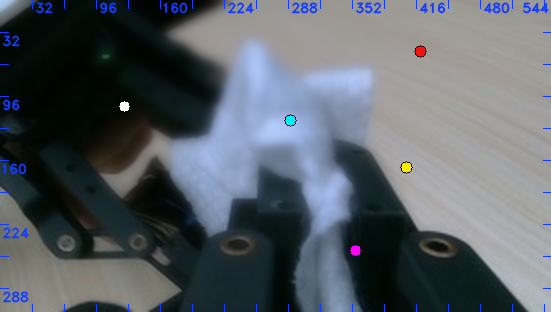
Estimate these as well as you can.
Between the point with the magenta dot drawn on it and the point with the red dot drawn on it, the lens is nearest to the point with the magenta dot drawn on it.
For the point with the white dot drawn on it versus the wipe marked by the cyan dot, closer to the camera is the wipe marked by the cyan dot.
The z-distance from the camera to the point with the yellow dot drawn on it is 28 cm.
